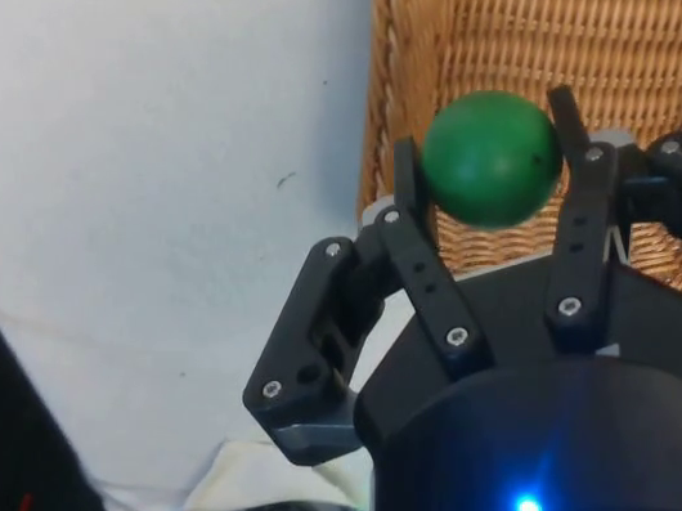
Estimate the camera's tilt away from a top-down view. Roughly 44 degrees.
